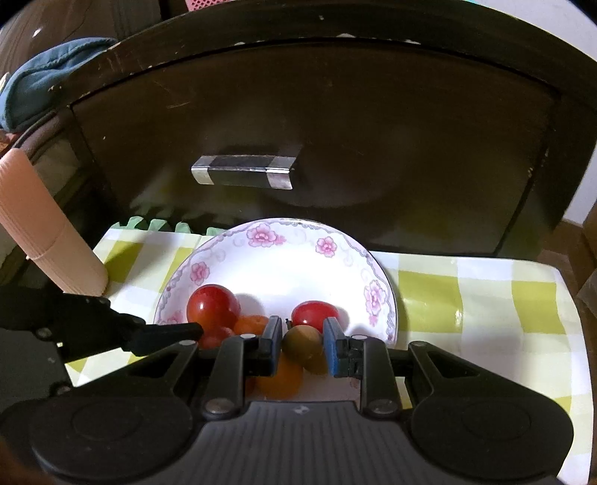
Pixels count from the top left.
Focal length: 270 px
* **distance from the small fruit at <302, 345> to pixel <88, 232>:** 38 centimeters
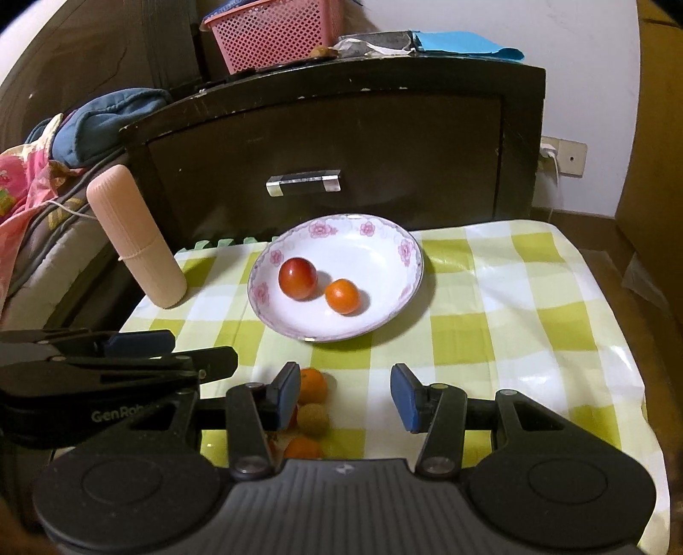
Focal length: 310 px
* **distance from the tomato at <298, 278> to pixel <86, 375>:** 24 centimeters
